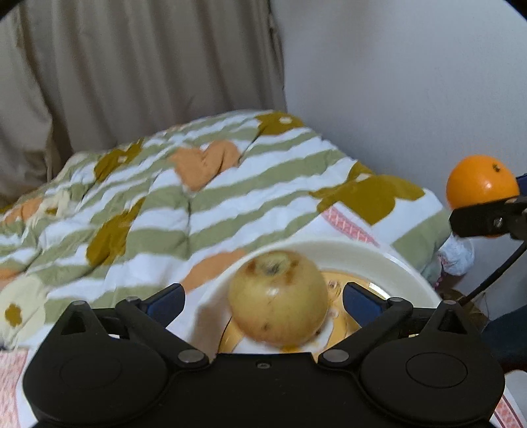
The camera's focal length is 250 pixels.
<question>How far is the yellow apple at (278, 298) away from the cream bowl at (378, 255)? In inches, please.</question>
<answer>4.1 inches</answer>
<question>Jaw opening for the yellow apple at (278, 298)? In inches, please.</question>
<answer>2.7 inches</answer>
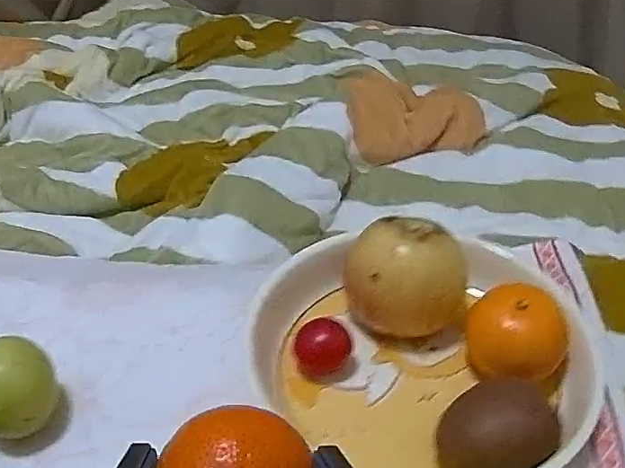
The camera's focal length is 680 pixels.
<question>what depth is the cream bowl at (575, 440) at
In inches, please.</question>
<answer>11.5 inches</answer>
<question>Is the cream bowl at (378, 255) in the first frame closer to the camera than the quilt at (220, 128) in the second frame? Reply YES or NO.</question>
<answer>YES</answer>
